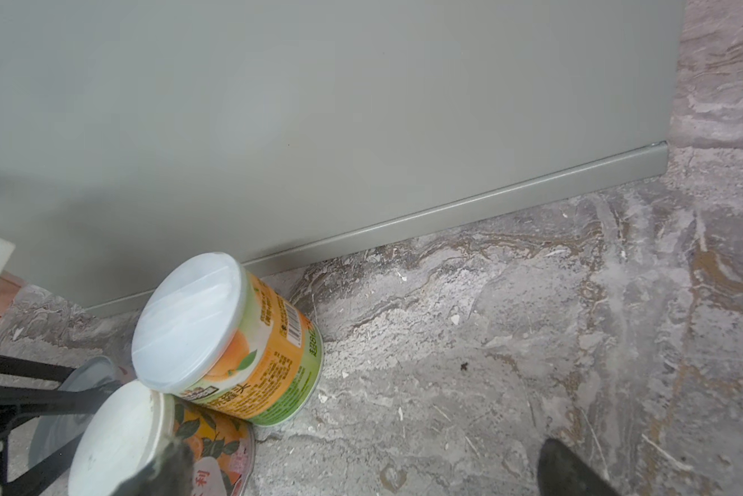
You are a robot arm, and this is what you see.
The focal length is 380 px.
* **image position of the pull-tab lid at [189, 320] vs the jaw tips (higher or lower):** higher
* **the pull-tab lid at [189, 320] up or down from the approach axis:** down
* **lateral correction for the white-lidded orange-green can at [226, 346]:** left
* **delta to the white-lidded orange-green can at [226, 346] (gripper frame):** 6.6 centimetres left, 3.9 centimetres down, 8.5 centimetres forward
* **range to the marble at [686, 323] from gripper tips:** 16.4 centimetres
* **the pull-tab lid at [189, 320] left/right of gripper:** left
